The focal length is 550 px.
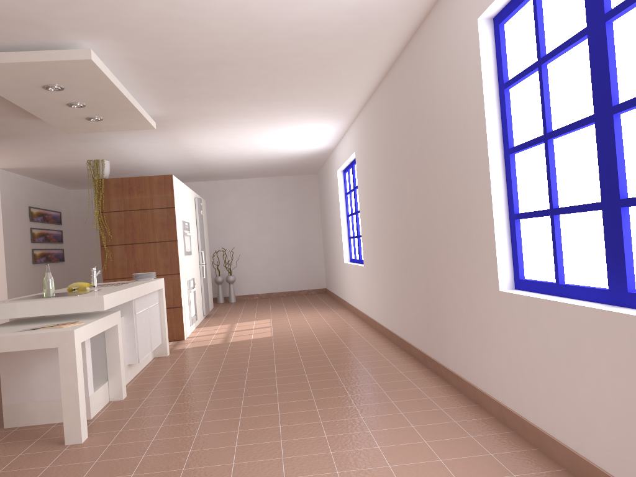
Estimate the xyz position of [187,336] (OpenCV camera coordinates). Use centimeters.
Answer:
(-162, 123, 686)

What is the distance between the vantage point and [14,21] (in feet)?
10.8

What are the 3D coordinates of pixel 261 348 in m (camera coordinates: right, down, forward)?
(-0.58, 1.13, 5.66)

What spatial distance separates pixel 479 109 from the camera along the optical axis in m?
2.95

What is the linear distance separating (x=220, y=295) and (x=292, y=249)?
1749mm

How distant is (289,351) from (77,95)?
2.95 meters

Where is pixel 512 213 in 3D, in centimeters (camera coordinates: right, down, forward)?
(101, -13, 286)

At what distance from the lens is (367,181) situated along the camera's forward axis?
6212 mm

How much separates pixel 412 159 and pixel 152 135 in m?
3.67

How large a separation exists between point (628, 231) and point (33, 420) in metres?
3.56

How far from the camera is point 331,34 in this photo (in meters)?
3.90

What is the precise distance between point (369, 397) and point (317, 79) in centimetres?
283

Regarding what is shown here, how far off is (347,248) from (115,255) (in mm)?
3501

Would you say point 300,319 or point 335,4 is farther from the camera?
point 300,319

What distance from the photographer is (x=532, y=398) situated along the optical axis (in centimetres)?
260

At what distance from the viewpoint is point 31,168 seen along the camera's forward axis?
8.32 metres

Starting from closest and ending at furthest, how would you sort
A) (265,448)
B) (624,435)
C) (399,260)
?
1. (624,435)
2. (265,448)
3. (399,260)

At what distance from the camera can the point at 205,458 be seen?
2753mm

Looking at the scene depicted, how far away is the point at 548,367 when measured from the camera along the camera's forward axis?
2.42 m

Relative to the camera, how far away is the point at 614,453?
1.99 metres

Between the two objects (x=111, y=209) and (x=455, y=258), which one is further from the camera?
(x=111, y=209)

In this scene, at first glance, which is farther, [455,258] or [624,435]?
[455,258]

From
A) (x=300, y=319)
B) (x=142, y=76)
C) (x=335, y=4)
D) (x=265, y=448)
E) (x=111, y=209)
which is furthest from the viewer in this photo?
(x=300, y=319)
